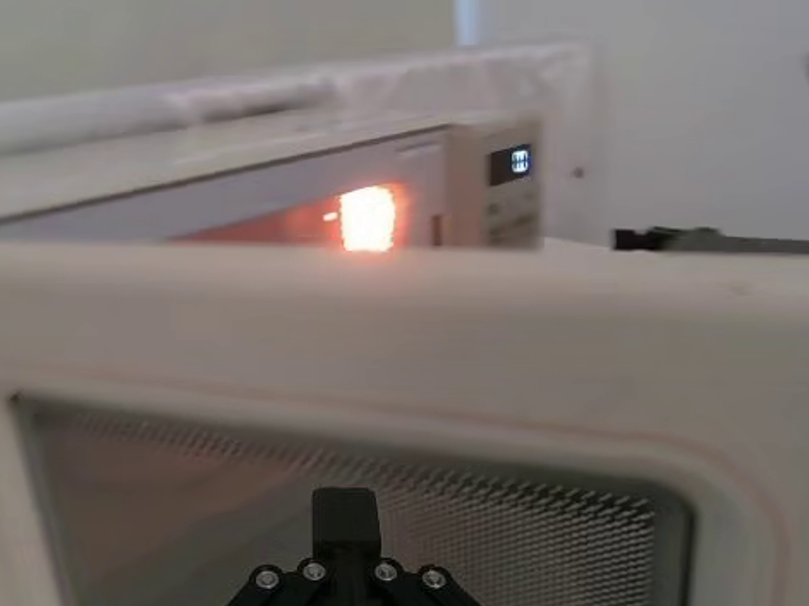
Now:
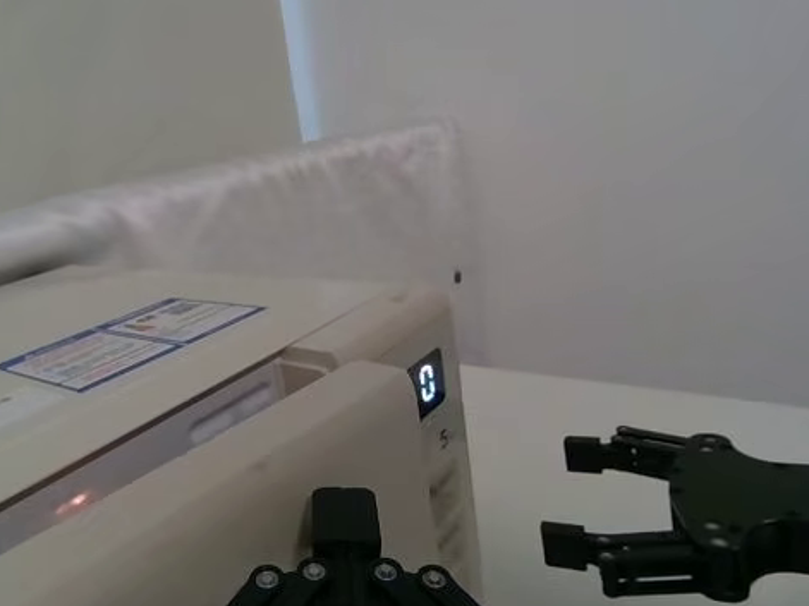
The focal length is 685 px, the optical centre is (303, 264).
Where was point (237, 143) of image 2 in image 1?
[409, 45]
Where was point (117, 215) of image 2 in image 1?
[330, 82]
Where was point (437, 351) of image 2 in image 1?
[529, 145]
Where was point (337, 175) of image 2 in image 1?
[487, 73]
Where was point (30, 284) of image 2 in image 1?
[278, 115]
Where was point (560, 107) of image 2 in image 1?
[689, 29]
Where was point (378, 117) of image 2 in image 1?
[529, 32]
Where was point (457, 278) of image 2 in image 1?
[579, 173]
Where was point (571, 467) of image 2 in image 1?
[614, 249]
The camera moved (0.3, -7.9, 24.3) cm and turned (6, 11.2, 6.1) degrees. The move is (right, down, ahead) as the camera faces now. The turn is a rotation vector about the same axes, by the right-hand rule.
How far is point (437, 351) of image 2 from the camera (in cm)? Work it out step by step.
In image 1: (529, 145)
Lens distortion: small
With the camera's turn undone = (529, 145) rotated by (-6, -11.2, -6.1) degrees = (377, 206)
Parallax in y = 206 - 351 = -145 px
Pixels from centre = 206 - 264 = -58 px
Depth = (focal length * move down - pixels from centre * move ahead) / parallax = (685 * (-7.9) - (-58) * 24.3) / (-145) = (-5411.5 - (-1409.4)) / (-145) = -4002.1 / (-145) = 27.6 cm
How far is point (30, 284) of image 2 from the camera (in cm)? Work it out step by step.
In image 1: (278, 115)
Lens distortion: small
With the camera's turn undone = (278, 115) rotated by (-6, -11.2, -6.1) degrees = (131, 196)
Parallax in x = 131 - 30 = 101 px
Pixels from centre = 131 - 303 = -172 px
Depth = (focal length * move right - pixels from centre * move ahead) / parallax = (685 * 0.3 - (-172) * 24.3) / 101 = (205.5 - (-4179.6)) / 101 = 4385.1 / 101 = 43.4 cm
